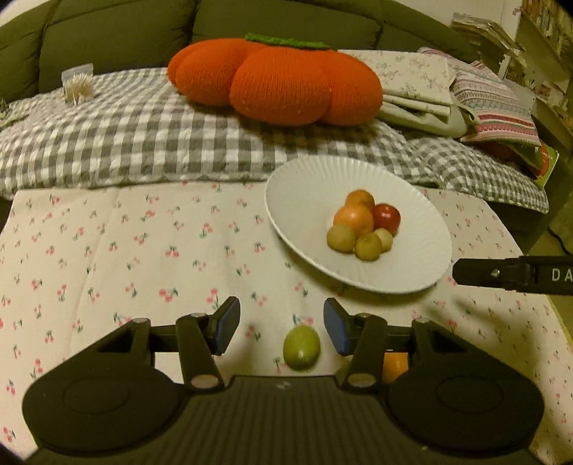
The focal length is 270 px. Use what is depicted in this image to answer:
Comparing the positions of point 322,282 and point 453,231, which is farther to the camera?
point 453,231

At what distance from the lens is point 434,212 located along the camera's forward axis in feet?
0.95

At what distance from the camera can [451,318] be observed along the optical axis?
0.757 feet

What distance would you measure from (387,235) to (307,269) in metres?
0.09

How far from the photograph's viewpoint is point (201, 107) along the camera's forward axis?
1.115ft

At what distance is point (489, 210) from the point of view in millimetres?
376

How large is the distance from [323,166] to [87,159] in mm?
314

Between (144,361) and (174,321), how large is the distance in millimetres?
136

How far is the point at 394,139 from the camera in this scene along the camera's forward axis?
16.74 inches

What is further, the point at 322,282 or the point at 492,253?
the point at 492,253

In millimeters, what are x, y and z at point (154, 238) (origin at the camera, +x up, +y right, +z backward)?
(3, -130, -249)

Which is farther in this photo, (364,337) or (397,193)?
(397,193)

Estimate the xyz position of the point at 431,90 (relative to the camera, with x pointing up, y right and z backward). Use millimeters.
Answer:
(338, 334, -461)

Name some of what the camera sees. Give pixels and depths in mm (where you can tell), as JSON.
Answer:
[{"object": "round ceramic plate", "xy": [358, 186]}, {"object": "grey checked blanket", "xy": [124, 136], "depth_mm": 285}, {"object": "orange fruit", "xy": [395, 366]}, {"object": "loose green oval fruit", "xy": [301, 346], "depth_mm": 176}, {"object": "orange knitted pumpkin-shaped cushion", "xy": [275, 78], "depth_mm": 277}]

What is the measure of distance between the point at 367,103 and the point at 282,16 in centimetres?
55.2

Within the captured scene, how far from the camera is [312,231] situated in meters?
0.27

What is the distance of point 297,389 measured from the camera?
55 millimetres

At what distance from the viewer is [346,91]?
311 millimetres
